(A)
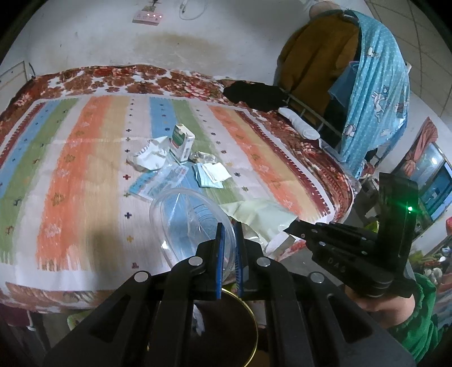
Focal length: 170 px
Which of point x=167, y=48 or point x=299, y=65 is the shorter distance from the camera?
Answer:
point x=167, y=48
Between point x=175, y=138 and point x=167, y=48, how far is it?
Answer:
36.3 inches
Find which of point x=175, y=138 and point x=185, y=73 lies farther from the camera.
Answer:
point x=185, y=73
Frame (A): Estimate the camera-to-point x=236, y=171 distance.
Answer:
22.6 inches
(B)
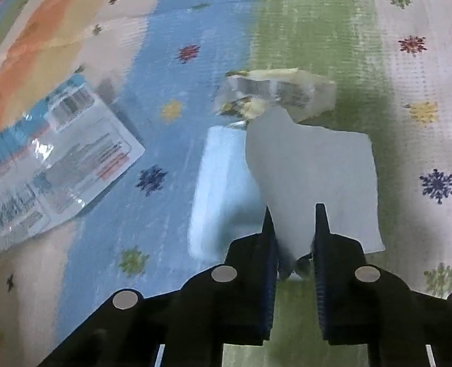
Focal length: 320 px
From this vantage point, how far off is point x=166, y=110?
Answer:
9.7 inches
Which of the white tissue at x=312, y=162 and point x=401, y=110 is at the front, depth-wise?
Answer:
the white tissue at x=312, y=162
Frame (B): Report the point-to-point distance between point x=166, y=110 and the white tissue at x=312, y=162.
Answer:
6.3 inches
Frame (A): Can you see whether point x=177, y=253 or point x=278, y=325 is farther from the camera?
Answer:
point x=177, y=253
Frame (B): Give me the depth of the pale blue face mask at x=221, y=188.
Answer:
7.0 inches
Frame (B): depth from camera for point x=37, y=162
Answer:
9.2 inches
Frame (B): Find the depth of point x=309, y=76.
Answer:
7.1 inches
